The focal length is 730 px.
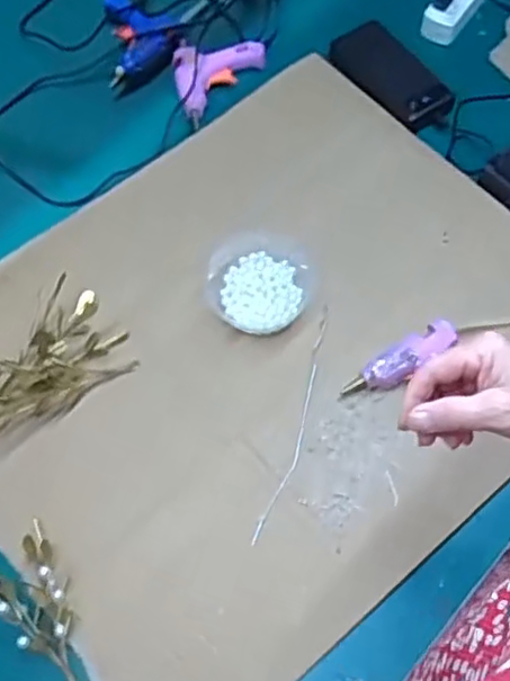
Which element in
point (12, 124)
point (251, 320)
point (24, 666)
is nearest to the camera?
point (24, 666)

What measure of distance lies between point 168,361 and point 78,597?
23.6 centimetres

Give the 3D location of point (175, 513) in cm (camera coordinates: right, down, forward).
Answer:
(-7.2, 16.0, 66.0)

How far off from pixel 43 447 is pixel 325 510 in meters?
0.266

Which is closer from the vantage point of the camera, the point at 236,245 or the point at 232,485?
the point at 232,485

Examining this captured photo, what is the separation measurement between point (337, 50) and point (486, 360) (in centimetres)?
62.7

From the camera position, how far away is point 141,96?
935 millimetres

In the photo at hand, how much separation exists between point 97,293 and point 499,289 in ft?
1.350

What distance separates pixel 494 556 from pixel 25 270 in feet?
1.819

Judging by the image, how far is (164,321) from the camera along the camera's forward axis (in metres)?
0.749

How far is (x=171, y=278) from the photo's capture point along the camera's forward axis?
766mm

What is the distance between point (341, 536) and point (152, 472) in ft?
0.600

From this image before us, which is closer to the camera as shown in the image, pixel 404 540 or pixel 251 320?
pixel 404 540

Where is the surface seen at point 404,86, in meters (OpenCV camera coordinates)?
(0.178, -0.293, 0.890)

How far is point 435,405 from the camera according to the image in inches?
17.70

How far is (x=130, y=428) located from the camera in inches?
26.85

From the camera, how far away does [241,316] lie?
73.8 centimetres

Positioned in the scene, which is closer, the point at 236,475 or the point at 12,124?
the point at 236,475

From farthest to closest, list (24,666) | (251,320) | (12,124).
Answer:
(12,124), (251,320), (24,666)

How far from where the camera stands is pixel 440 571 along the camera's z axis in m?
0.626

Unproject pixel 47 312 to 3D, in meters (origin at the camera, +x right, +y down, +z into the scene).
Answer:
(-0.200, -0.024, 0.732)

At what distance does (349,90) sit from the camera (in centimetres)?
88.9

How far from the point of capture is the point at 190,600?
0.637m
